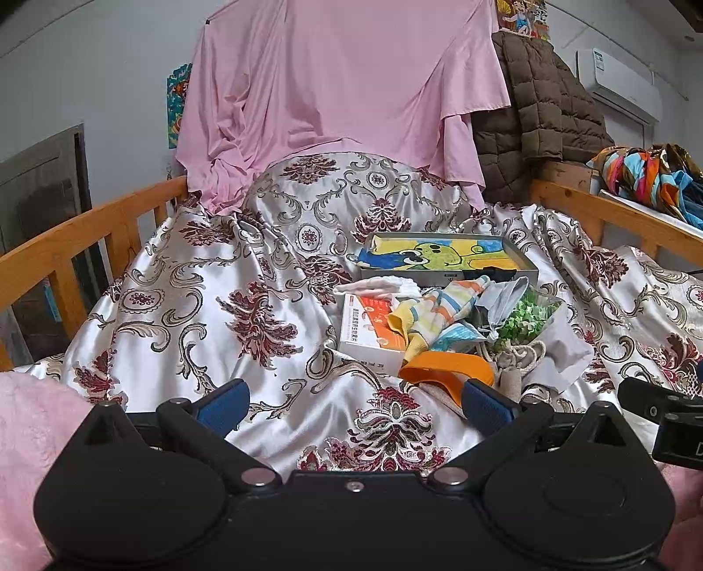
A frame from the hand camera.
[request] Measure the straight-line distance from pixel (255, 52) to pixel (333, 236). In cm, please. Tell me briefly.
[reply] My estimate is 92.4cm.
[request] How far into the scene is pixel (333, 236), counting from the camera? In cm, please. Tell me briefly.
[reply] 77.4cm or so.
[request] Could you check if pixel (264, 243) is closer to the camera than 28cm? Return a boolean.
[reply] False
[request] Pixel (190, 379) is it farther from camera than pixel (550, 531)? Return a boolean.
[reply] True
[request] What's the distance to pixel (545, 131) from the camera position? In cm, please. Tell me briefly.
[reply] Estimated at 75.7cm.
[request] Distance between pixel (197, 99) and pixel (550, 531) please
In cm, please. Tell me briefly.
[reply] I'd say 142.2cm.
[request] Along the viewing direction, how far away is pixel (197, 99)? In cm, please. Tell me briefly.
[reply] I'd say 99.4cm.
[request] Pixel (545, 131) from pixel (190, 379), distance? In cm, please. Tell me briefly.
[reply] approx 104.2cm
